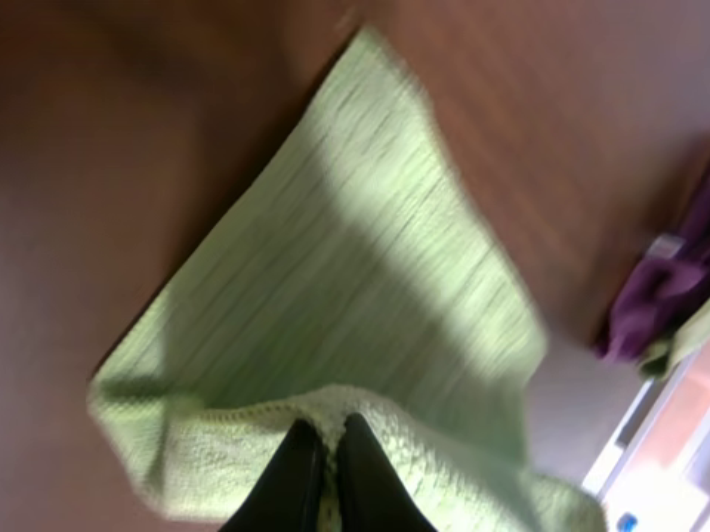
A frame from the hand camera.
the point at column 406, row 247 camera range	215 millimeters
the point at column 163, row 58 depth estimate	115 millimeters
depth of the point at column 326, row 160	163 millimeters
